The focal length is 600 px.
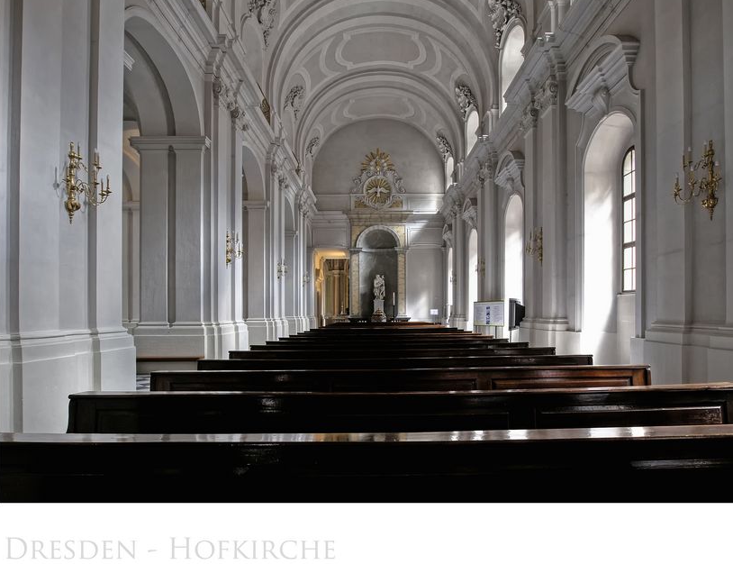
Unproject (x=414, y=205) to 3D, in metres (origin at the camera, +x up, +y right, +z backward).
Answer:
(3.28, 2.08, -25.88)

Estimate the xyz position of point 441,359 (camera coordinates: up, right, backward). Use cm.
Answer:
(-74, 73, -582)

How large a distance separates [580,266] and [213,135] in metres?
6.09

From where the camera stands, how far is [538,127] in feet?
35.4

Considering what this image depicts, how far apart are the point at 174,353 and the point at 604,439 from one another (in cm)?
801

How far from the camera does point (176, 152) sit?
30.6 ft

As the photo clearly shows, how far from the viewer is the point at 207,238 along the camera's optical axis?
31.3 ft

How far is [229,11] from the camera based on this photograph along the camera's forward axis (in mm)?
10714

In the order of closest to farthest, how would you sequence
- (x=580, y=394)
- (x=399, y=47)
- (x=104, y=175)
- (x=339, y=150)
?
(x=580, y=394), (x=104, y=175), (x=399, y=47), (x=339, y=150)

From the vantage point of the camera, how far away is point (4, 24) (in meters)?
4.17

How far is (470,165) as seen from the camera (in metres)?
17.5

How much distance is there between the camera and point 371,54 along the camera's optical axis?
19.4 metres

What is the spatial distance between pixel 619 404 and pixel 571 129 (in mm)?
6921

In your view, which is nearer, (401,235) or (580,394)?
(580,394)

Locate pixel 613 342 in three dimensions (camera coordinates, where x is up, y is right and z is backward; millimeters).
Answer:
(-886, 3605, -8683)

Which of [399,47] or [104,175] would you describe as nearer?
[104,175]

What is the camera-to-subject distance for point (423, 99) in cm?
2220

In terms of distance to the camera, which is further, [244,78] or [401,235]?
[401,235]

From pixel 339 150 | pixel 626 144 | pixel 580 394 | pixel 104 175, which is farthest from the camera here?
pixel 339 150

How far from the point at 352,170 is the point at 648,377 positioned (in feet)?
73.2

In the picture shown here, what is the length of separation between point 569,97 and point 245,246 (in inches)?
338

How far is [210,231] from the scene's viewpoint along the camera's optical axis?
960cm

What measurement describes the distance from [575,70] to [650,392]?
698 centimetres
